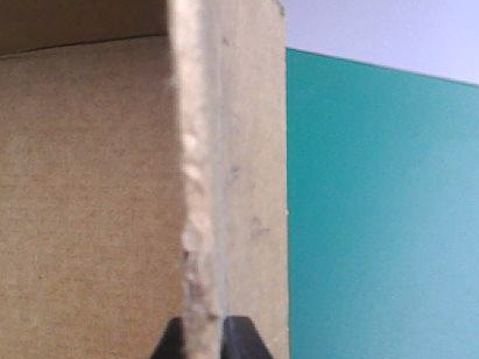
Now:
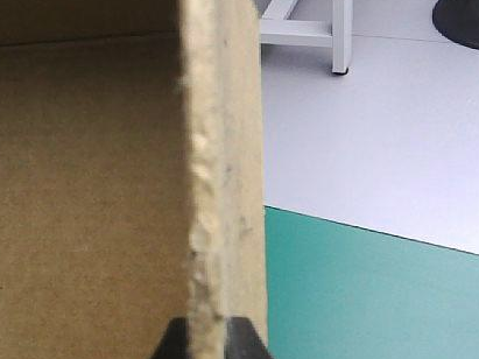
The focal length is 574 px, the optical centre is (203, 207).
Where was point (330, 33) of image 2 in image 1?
out of view
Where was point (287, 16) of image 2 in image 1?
out of view
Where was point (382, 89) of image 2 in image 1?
out of view
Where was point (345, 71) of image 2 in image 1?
out of view
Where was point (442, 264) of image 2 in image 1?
out of view
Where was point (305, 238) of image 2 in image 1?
[394, 95]
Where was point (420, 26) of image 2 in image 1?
out of view
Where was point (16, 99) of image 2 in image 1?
out of view
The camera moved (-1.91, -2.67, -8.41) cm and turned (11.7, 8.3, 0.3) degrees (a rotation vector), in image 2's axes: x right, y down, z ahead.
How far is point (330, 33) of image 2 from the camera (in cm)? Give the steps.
In image 1: out of view, so can't triangulate
Depth by eye: about 239.8 cm
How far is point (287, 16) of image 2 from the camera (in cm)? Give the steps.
In image 1: out of view, so can't triangulate
Depth by eye: about 258.3 cm
